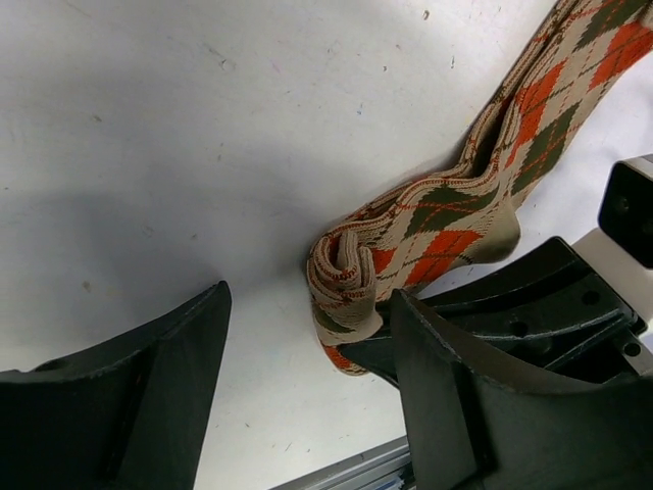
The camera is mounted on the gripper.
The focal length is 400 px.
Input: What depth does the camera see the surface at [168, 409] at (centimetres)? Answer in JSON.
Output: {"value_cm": 9.3}
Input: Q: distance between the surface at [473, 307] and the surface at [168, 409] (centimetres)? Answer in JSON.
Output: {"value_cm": 14.8}
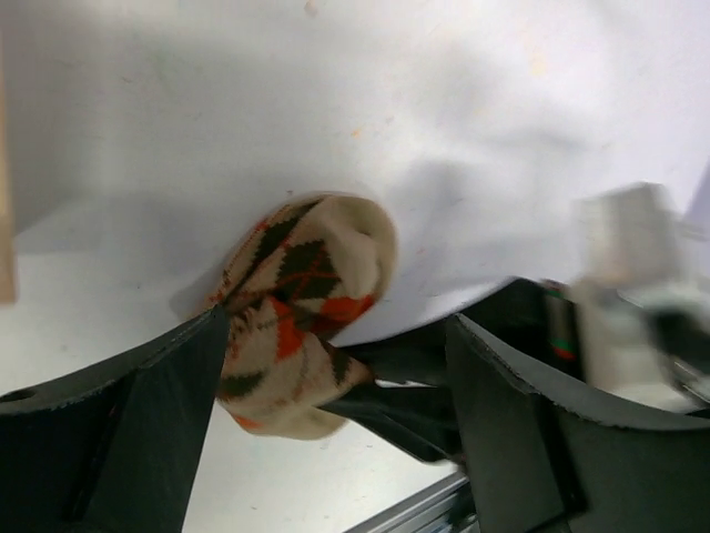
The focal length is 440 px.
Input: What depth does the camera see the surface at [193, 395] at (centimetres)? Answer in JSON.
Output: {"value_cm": 11.8}
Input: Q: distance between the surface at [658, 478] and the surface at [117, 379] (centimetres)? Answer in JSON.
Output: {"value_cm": 8.9}
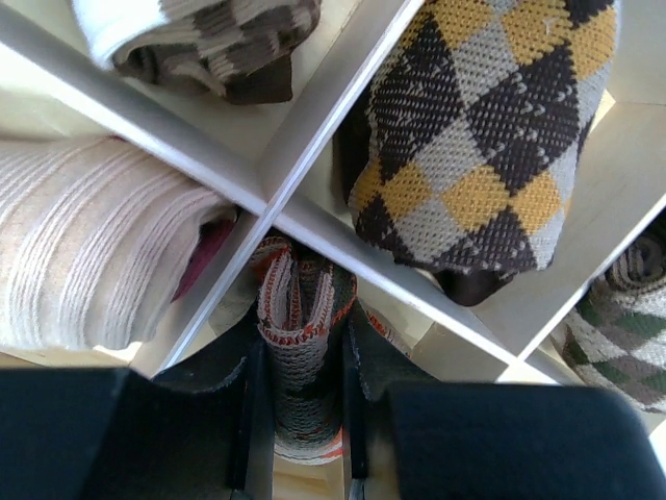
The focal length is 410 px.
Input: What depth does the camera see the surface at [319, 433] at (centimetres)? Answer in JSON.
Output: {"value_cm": 11.6}
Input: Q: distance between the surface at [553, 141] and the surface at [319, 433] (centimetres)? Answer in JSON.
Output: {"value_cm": 9.9}
